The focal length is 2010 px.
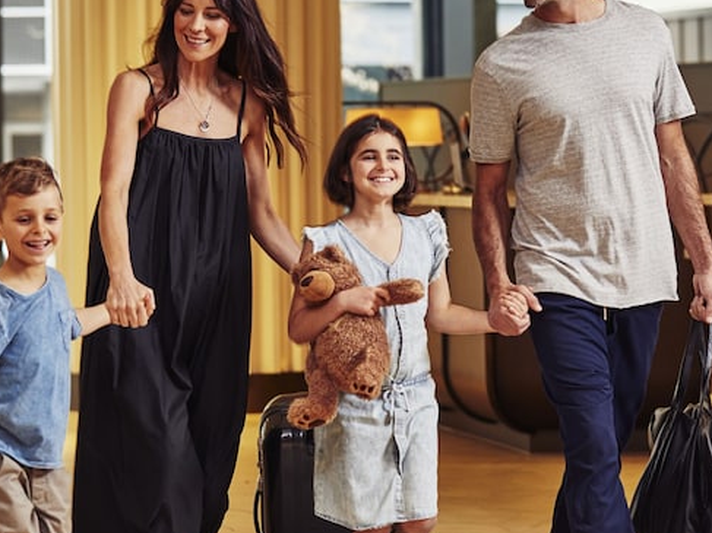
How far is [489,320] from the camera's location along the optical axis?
4171 millimetres

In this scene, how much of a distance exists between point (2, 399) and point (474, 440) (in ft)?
16.5

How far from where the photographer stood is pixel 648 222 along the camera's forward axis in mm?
4272

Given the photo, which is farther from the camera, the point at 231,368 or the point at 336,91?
the point at 336,91

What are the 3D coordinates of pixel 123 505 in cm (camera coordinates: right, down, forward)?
(-50, 51, 429)

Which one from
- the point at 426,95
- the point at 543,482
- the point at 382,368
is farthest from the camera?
the point at 426,95

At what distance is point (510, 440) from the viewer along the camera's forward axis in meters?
8.44

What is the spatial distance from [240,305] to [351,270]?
0.34m

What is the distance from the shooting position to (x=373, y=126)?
168 inches

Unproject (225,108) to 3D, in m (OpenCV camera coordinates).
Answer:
(-0.29, -0.35, 4.44)

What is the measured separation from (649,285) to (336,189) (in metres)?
0.69

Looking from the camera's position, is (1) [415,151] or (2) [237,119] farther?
(1) [415,151]

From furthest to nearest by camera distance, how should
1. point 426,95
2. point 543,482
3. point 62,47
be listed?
1. point 426,95
2. point 62,47
3. point 543,482

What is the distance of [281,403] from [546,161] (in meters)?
0.96

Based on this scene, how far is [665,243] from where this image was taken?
4.31 metres

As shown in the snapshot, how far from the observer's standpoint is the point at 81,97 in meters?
9.77

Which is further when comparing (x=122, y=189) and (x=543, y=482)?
(x=543, y=482)

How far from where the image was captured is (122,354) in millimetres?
4269

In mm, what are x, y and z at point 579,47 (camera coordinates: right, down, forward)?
(471, -461, 4248)

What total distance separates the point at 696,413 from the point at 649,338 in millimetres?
191

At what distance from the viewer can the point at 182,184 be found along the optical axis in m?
4.35

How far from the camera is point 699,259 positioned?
14.0 feet

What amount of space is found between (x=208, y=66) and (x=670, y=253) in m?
1.08
